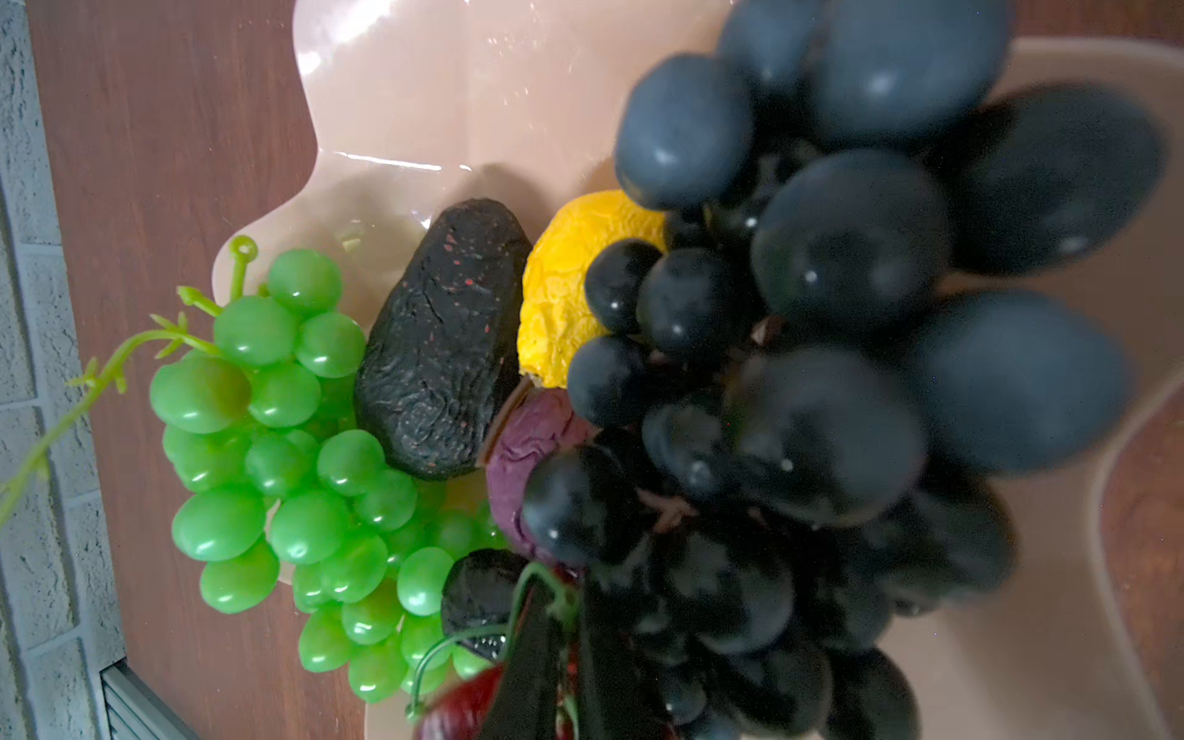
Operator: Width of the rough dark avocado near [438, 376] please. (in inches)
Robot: 1.8 inches
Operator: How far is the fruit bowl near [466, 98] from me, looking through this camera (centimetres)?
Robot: 12.9 centimetres
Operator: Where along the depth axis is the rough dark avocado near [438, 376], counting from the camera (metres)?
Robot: 0.124 metres
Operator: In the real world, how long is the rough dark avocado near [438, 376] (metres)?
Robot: 0.083 metres
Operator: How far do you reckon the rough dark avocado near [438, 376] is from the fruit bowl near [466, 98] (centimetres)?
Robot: 8.1 centimetres
